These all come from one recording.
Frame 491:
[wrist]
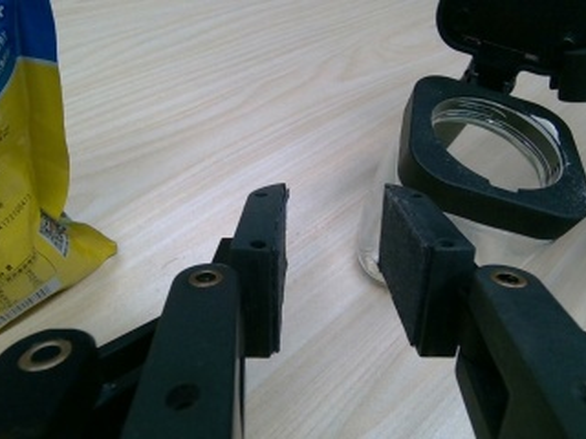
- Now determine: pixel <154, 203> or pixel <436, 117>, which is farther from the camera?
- Pixel <154, 203>
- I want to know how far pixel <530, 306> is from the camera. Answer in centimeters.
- 6.4cm
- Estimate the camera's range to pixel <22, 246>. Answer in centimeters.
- 13.7cm
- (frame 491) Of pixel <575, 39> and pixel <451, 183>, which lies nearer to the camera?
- Pixel <451, 183>
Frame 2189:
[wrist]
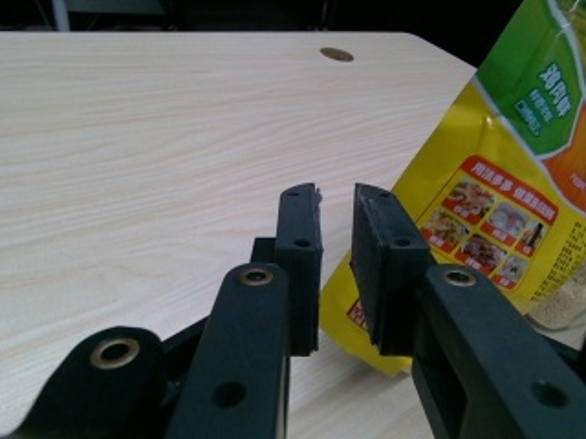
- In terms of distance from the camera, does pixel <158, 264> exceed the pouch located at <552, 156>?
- Yes
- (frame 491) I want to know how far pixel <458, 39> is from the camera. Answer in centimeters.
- 18.4cm
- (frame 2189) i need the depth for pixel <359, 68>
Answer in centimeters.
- 53.7cm
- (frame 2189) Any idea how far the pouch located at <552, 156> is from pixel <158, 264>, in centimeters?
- 20.3cm
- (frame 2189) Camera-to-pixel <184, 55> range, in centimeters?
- 45.4cm
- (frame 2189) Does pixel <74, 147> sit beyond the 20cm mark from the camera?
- Yes
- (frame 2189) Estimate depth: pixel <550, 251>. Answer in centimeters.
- 14.8cm
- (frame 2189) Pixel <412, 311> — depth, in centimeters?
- 8.1cm
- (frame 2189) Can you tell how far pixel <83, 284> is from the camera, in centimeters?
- 21.6cm
